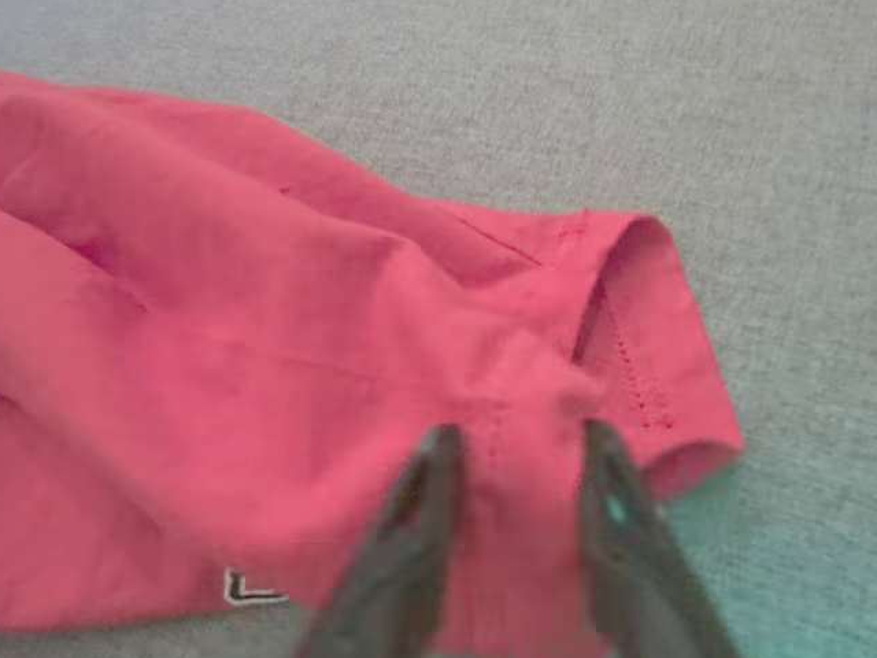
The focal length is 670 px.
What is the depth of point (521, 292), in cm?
13.7
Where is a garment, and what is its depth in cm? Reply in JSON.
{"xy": [111, 351], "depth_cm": 12.7}
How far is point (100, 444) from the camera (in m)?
0.117
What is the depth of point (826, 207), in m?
0.152
